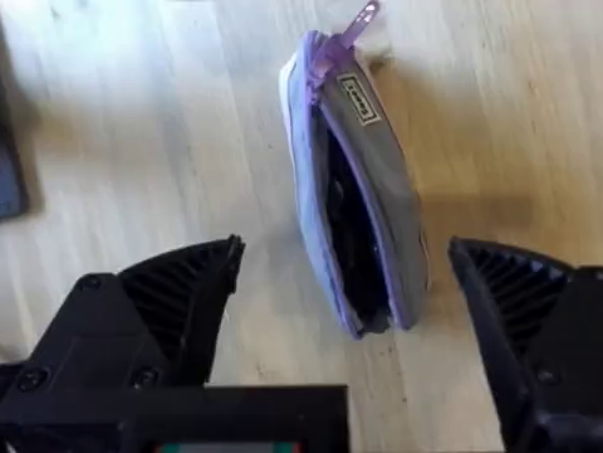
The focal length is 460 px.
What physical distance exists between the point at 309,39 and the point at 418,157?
13.5 cm

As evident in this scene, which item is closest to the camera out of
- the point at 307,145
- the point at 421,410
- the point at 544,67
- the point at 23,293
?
the point at 307,145

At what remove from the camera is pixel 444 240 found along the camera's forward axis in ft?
1.229

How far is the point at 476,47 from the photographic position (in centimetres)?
35.8

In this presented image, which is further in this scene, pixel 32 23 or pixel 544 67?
pixel 32 23

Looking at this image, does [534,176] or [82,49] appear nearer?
[534,176]

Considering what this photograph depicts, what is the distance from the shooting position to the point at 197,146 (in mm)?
398

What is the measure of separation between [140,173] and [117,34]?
118 millimetres

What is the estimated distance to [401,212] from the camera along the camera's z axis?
0.300 meters

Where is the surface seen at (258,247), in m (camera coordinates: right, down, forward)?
(-0.036, 0.018, 0.397)

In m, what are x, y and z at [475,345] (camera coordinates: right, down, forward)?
(0.147, 0.101, 0.379)

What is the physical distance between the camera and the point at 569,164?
35.4 cm

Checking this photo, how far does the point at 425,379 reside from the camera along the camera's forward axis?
387mm

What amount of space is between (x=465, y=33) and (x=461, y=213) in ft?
0.477

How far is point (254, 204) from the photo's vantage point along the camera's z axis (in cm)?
39.5

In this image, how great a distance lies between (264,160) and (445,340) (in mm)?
216

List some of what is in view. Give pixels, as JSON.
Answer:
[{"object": "bag", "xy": [356, 189]}]

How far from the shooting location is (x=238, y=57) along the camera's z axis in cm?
38.8
